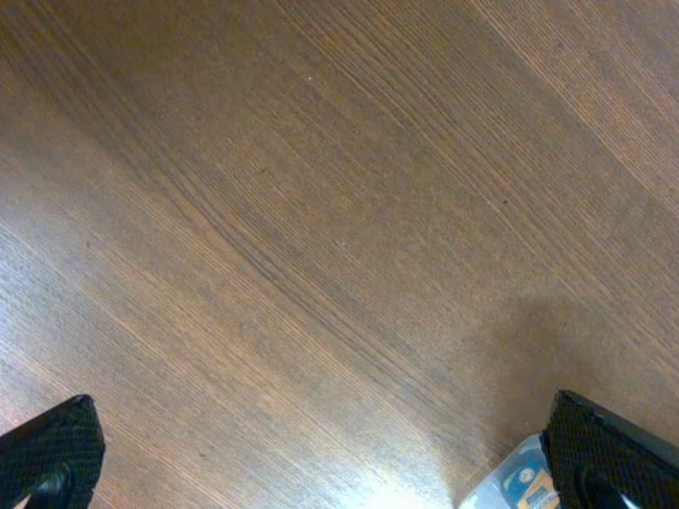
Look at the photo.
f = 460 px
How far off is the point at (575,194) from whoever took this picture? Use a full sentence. The camera is separated from the point at (575,194) by 38.8 cm.
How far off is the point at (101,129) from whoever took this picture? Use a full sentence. The camera is separated from the point at (101,129) by 35.1 cm.
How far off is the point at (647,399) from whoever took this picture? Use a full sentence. The camera is separated from the point at (647,399) by 41.4 cm.
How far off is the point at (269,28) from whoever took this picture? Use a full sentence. The camera is separated from the point at (269,28) by 35.4 cm.
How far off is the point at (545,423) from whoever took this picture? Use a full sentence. The camera is separated from the point at (545,423) by 40.9 cm.
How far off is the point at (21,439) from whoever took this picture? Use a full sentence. The camera is separated from the point at (21,439) by 7.1 cm.
